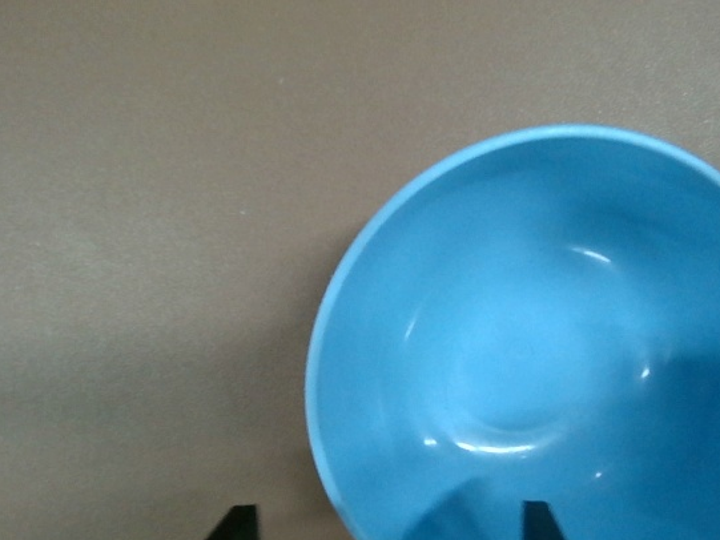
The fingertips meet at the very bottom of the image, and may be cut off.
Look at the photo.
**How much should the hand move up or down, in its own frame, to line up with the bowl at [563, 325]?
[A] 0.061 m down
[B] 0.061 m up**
[B]

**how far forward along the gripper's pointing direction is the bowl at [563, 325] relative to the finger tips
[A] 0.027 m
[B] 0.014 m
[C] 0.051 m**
[B]

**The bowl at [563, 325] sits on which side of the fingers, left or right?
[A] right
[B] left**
[A]

